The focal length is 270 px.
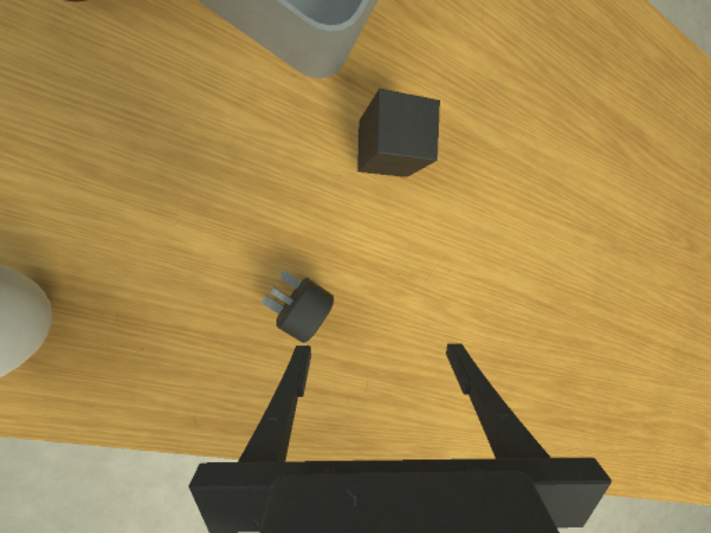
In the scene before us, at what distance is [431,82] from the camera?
23.3cm

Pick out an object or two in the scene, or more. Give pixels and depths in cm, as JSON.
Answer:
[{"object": "block", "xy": [397, 133], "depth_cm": 17.8}, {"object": "charger", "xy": [303, 308], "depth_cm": 17.5}]

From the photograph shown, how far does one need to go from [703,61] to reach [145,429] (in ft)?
2.211

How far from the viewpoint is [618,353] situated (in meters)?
0.317

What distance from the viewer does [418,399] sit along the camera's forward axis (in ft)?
0.819

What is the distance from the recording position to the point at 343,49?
0.609 ft

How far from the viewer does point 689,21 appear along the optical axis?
1208mm

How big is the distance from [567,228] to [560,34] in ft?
0.615

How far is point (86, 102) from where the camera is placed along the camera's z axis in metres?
0.172

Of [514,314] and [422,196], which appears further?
[514,314]

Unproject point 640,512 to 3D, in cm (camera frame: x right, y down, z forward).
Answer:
(139.5, 120.5, 134.1)

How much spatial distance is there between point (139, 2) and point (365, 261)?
22.7 cm

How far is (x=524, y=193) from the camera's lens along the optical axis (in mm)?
266

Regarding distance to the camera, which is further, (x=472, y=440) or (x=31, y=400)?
(x=472, y=440)

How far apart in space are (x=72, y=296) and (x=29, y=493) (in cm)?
97.7

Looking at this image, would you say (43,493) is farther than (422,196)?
Yes

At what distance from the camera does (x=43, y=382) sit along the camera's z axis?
17.5 cm

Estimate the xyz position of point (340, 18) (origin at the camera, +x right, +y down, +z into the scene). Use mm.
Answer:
(-11, -187, 207)
